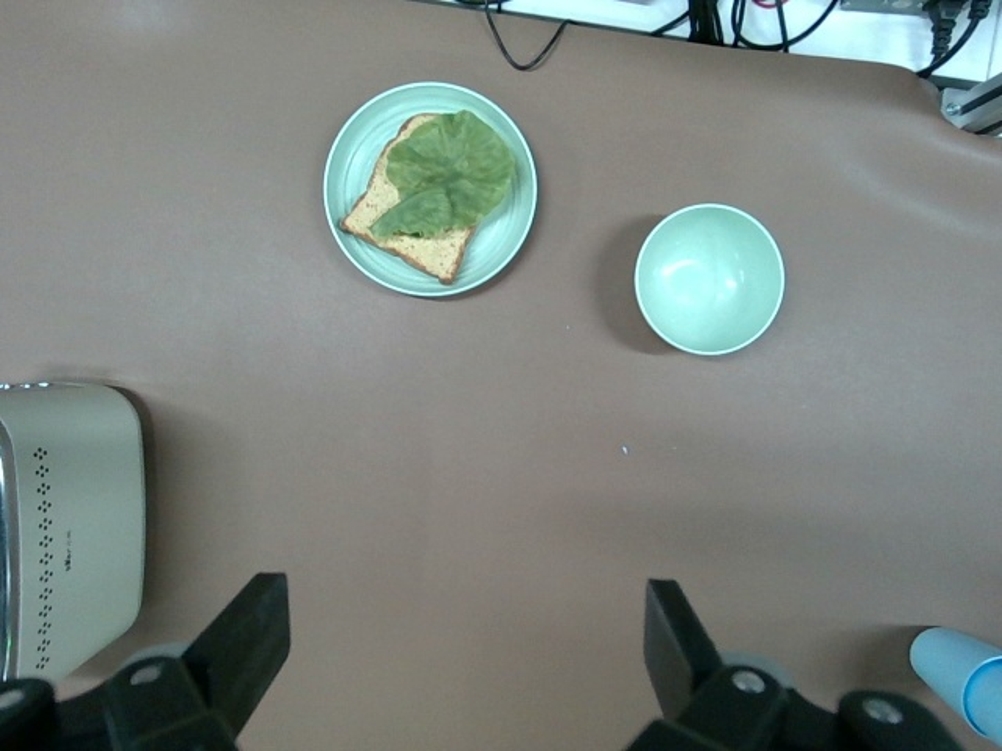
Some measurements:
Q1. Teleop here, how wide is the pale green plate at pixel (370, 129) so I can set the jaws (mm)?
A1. I'd say 199 millimeters.

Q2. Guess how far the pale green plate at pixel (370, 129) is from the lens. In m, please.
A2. Depth: 0.575 meters.

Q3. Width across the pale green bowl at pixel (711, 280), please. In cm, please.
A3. My estimate is 13.6 centimeters.

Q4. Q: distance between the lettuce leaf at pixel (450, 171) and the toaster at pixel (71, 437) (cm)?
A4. They're about 39.0 centimeters apart.

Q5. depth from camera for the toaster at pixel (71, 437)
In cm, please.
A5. Maybe 48.4 centimeters.

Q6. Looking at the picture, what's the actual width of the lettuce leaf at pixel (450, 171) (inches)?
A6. I'd estimate 4.6 inches.

